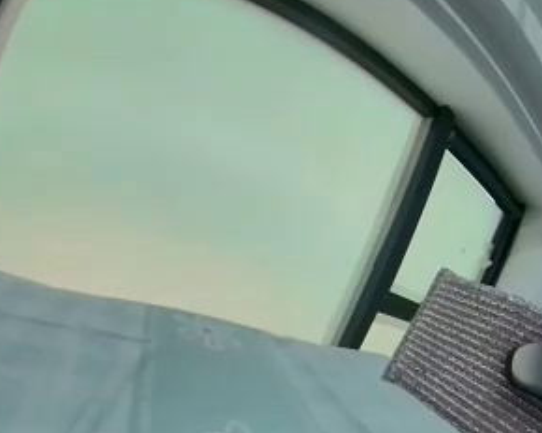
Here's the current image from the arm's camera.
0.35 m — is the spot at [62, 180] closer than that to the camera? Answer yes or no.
No
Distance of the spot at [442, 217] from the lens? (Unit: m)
1.27 m
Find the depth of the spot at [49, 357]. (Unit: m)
0.29 m
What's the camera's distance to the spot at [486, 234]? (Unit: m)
1.42 m
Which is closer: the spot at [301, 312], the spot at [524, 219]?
The spot at [301, 312]
